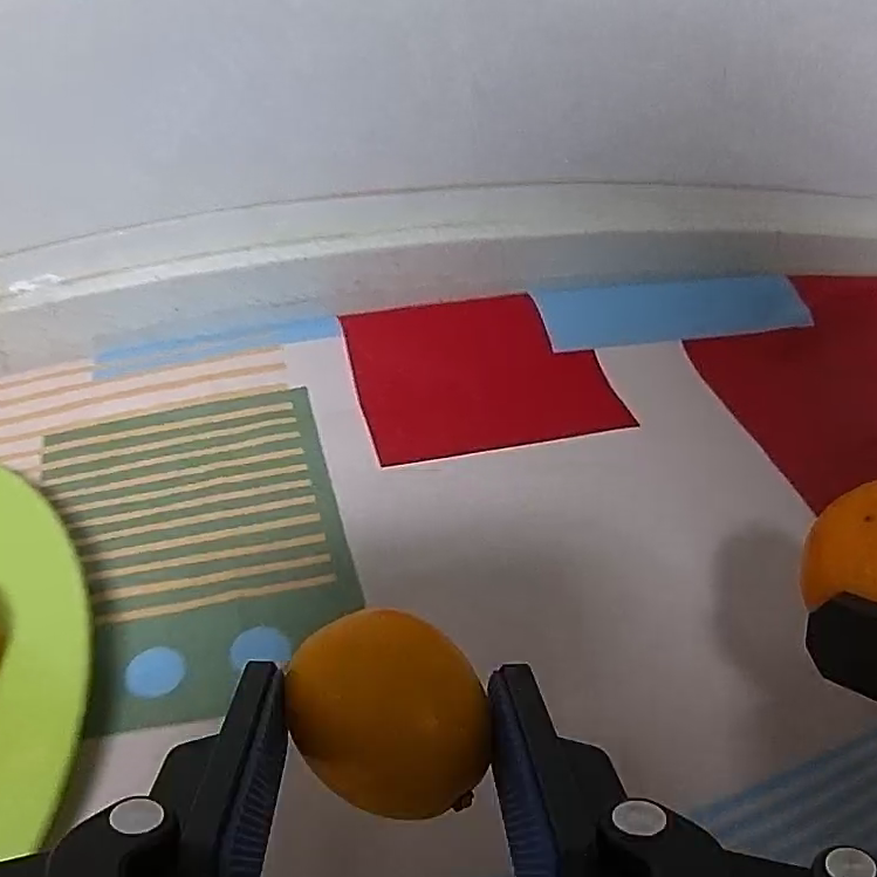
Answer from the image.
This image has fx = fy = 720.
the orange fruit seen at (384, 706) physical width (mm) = 31
